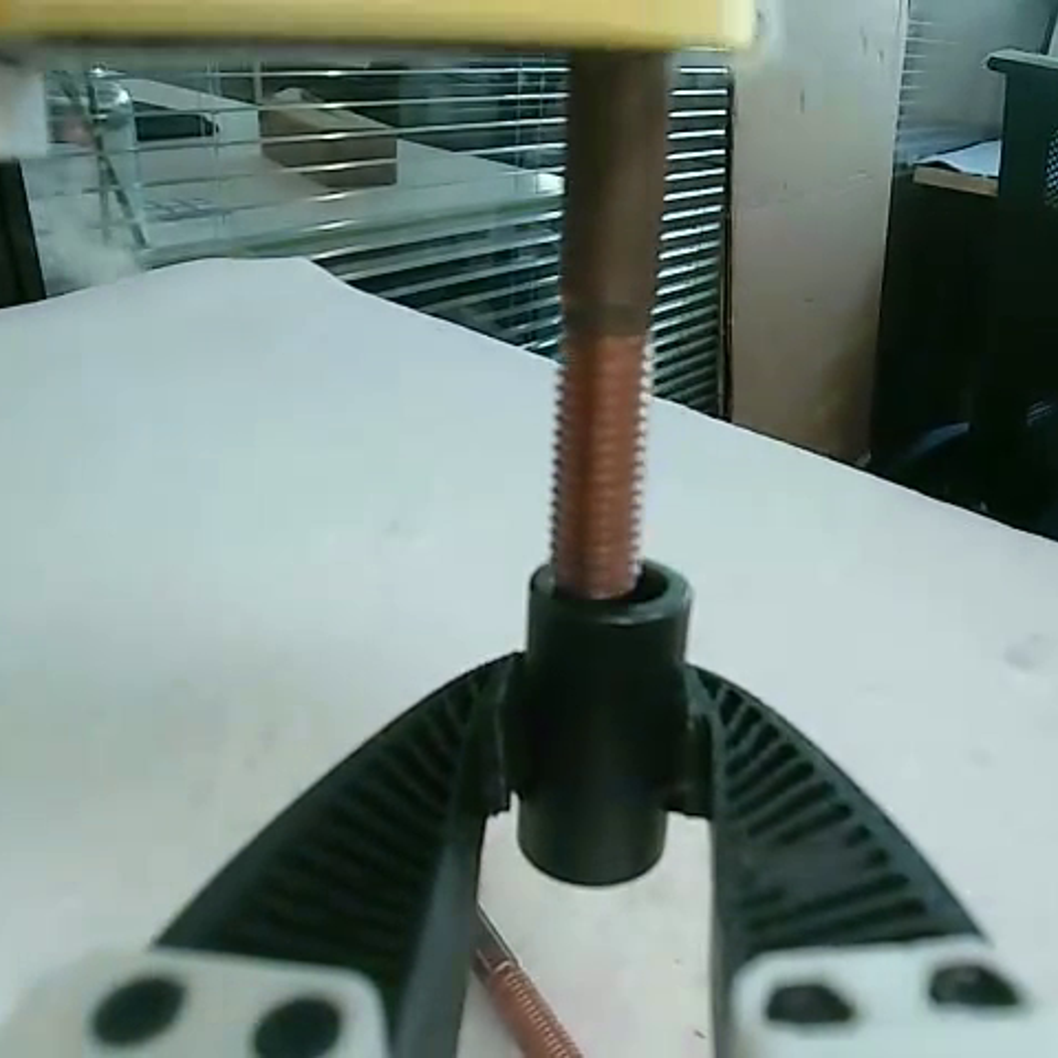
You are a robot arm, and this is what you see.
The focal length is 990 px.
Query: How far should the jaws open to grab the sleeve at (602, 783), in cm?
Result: 2.3
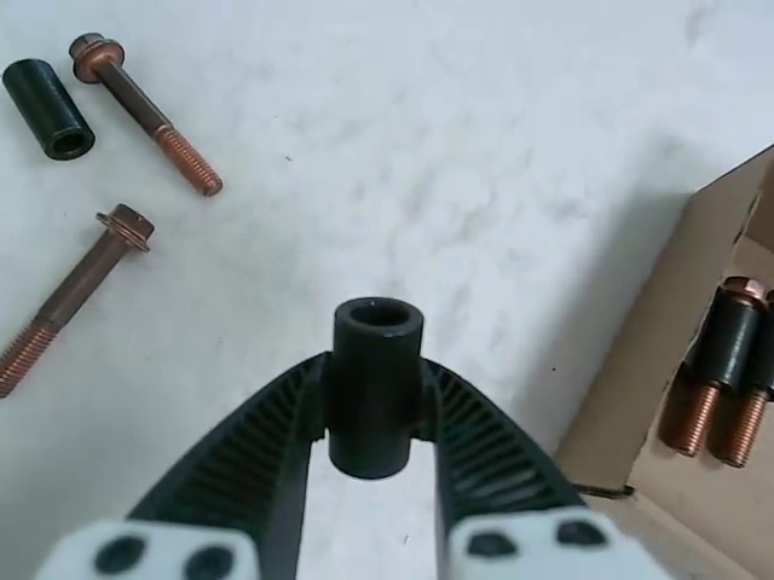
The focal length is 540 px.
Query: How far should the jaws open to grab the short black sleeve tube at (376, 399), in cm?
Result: 2.2
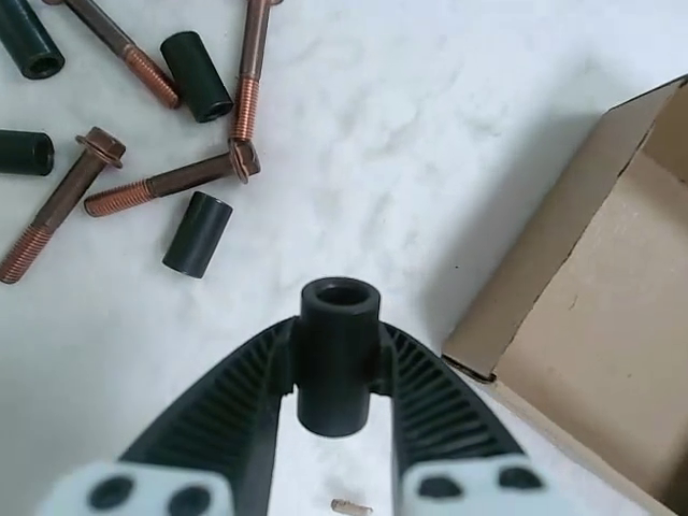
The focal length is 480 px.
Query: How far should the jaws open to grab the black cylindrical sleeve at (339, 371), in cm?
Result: 2.1
